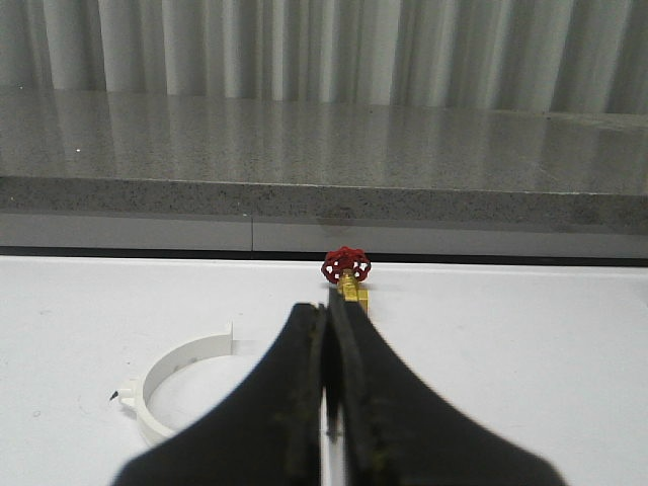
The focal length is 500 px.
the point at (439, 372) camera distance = 41.4 centimeters
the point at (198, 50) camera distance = 107.3 centimeters
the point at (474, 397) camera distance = 38.7 centimeters
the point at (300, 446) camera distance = 6.5 centimeters
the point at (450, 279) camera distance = 56.3 centimeters
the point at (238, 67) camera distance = 103.8 centimeters
